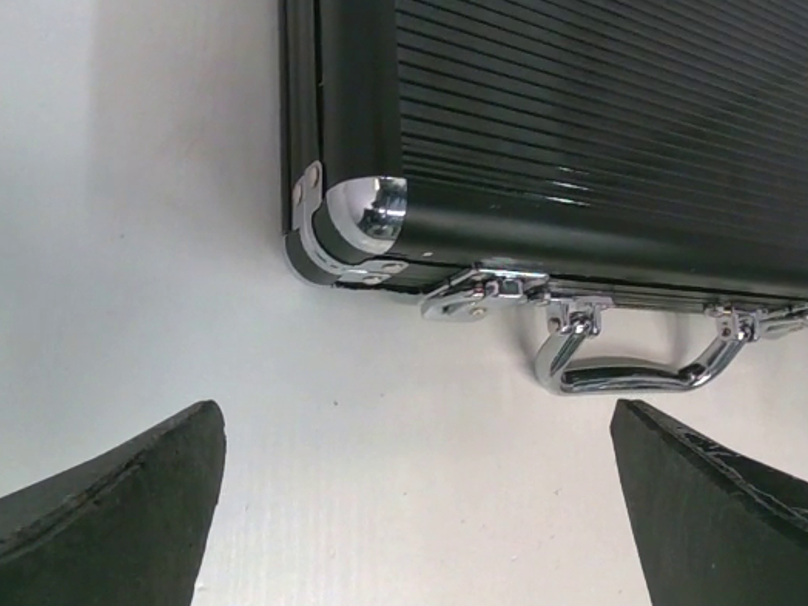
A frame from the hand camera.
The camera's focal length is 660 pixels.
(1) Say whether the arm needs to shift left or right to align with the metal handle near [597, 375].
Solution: right
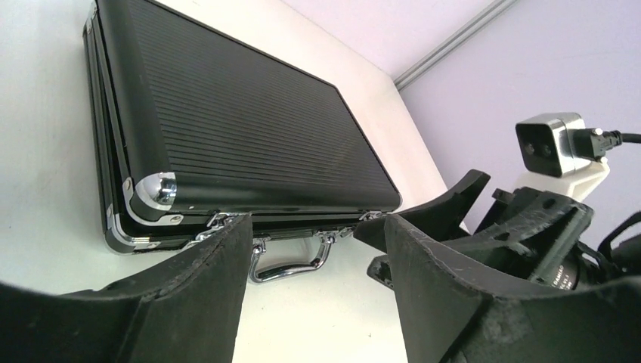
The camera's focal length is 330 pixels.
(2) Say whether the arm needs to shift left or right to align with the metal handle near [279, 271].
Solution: left
